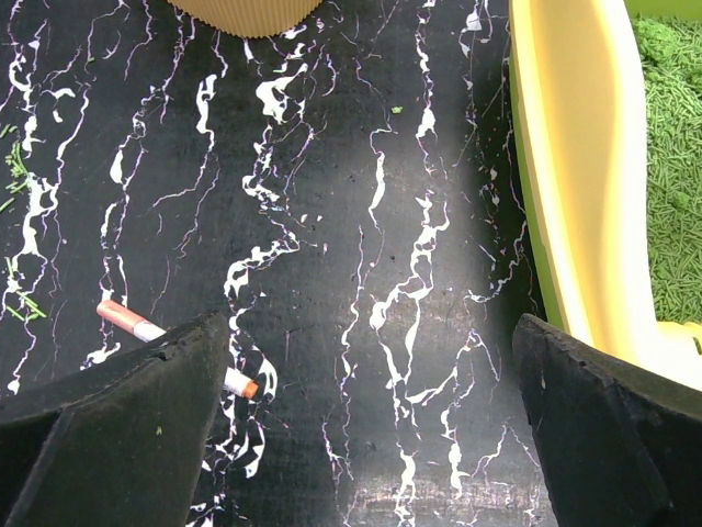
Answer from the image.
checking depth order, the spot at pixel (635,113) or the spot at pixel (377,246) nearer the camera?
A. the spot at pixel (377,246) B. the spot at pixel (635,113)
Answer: B.
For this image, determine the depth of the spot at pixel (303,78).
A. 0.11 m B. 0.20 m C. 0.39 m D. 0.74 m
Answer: C.
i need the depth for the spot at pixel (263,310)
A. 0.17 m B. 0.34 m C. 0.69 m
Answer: B.
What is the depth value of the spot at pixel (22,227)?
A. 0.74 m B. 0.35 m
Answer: B.
